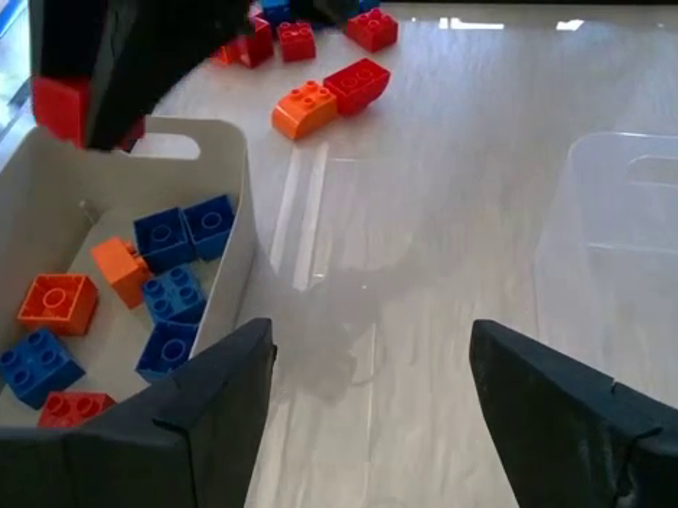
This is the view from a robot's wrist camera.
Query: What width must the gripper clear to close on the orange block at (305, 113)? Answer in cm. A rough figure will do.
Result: approximately 3cm
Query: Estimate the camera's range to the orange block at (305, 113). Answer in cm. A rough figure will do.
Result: approximately 37cm
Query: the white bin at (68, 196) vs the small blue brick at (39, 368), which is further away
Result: the white bin
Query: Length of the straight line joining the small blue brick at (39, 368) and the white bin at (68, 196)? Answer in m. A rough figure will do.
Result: approximately 0.12m
